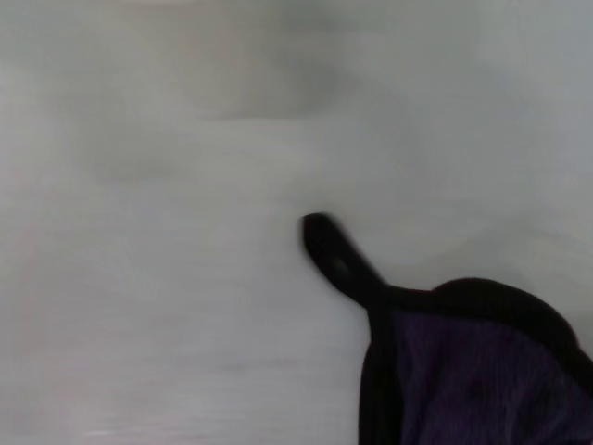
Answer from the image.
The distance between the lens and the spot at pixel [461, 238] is 0.218 metres.
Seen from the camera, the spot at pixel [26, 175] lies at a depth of 0.217 metres.
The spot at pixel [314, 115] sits 0.231 metres from the camera.
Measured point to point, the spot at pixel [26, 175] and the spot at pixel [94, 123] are 0.032 metres apart.
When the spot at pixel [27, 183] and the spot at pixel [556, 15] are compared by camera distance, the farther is the spot at pixel [556, 15].
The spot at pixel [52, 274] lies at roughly 0.205 metres from the camera.
